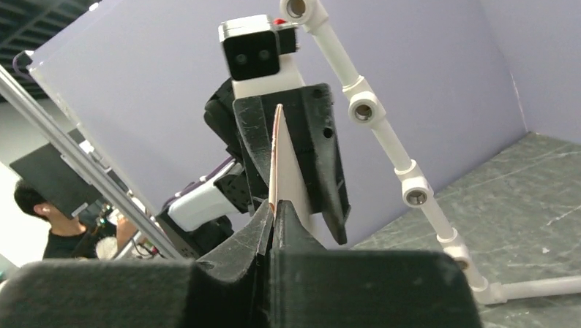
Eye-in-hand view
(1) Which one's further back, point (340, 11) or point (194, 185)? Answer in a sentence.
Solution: It would be point (340, 11).
